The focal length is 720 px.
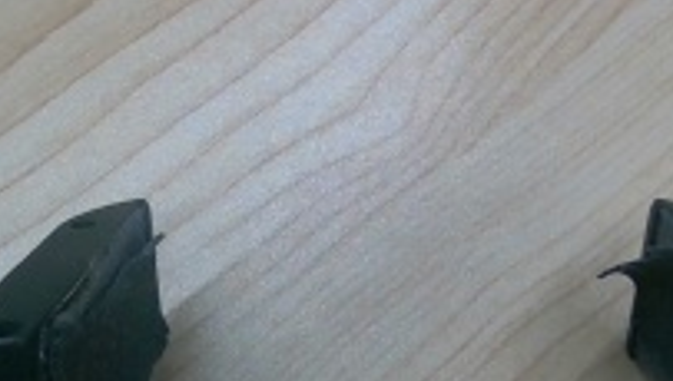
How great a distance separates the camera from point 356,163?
12.0 cm

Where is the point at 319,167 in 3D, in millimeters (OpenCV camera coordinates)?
(-3, -4, 119)

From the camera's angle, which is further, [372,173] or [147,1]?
[147,1]

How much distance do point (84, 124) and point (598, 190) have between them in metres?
0.086

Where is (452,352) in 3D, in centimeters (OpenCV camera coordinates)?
(1.7, 2.4, 10.2)

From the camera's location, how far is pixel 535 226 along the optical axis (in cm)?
11.3

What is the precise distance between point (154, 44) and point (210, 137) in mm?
24

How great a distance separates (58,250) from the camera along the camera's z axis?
0.262ft

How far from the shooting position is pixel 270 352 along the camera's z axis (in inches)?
4.03

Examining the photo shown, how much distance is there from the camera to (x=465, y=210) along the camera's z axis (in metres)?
0.115

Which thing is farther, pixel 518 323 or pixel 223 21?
pixel 223 21

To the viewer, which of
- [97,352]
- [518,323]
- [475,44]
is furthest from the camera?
[475,44]

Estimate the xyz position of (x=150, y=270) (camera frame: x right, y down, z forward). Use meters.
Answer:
(-0.023, 0.010, 0.090)

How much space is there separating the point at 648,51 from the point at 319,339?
8.1 cm

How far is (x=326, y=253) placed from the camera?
0.111 m

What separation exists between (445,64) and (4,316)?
8.8 cm

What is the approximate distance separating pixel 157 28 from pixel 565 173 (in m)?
0.077

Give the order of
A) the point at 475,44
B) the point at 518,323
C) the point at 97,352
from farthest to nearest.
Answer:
1. the point at 475,44
2. the point at 518,323
3. the point at 97,352

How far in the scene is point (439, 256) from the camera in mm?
111

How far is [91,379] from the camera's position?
7.3 cm

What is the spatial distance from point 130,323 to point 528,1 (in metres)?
0.096

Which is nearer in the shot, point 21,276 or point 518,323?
point 21,276

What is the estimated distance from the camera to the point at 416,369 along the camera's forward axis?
0.101 m
